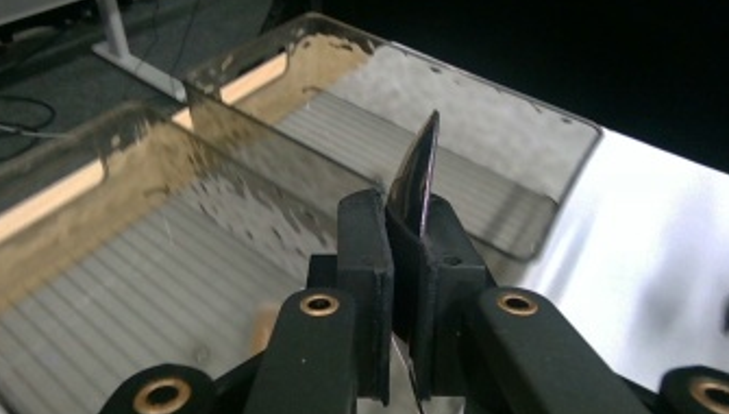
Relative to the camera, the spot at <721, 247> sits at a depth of 37.0 cm.
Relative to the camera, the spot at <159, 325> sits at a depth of 27.3 cm.
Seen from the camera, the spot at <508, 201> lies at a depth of 37.9 cm.
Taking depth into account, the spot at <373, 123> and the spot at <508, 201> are 13.9 cm apart.
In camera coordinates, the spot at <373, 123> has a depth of 43.3 cm.
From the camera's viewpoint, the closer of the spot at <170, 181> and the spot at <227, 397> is the spot at <227, 397>.
